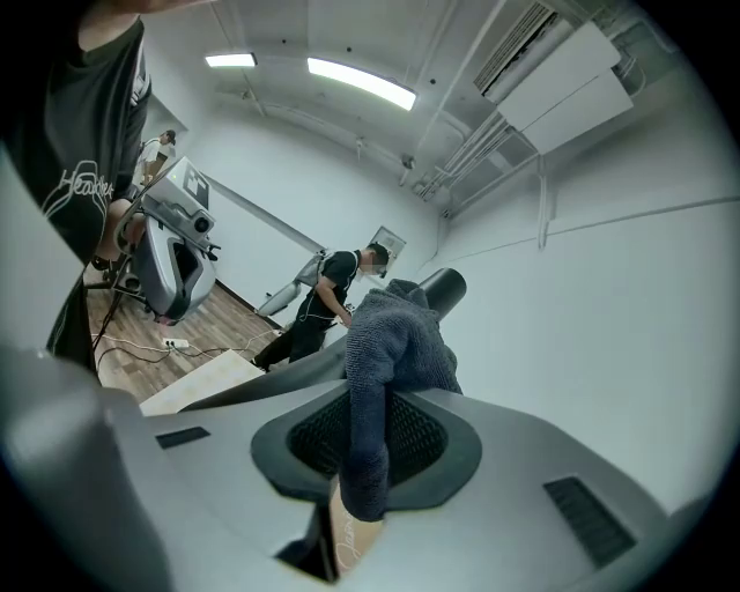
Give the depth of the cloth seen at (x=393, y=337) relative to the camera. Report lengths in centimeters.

9.6 cm.

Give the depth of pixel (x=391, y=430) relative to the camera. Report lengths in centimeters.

8.6 cm.

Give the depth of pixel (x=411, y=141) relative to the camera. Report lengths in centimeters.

192.9 cm.

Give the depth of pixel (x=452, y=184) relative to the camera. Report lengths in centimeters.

204.5 cm.

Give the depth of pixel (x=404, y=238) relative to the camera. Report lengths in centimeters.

267.3 cm.

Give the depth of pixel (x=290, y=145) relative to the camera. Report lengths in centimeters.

237.3 cm.

